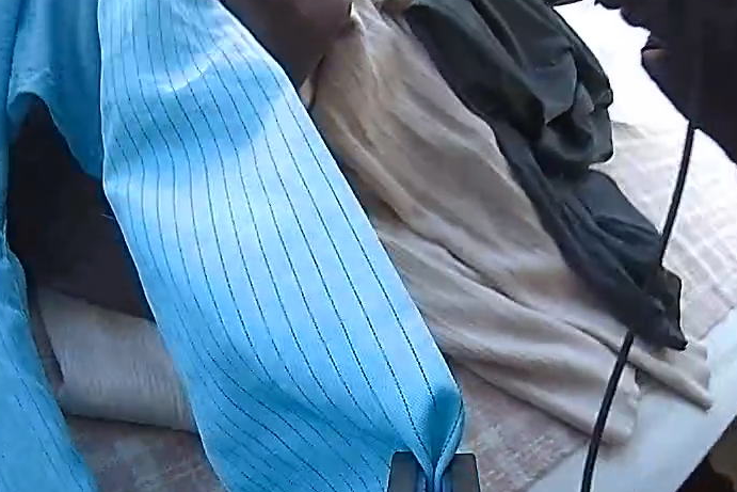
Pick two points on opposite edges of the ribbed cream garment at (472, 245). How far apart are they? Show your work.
Real size ≈ 29.1 cm
Edge pixels: (341, 41), (590, 428)
Size in the image = √((590 - 341)² + (428 - 41)²) = 460 px
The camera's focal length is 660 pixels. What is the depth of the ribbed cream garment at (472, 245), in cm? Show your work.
Depth = focal length × real size / size in the image = 660 × 29.1 / 460 = 41.8 cm
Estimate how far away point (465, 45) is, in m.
0.430
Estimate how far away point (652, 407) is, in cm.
46.9
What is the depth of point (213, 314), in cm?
13.9
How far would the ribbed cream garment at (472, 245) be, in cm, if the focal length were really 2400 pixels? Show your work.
Depth = focal length × real size / size in the image = 2400 × 29.1 / 460 = 151.8 cm
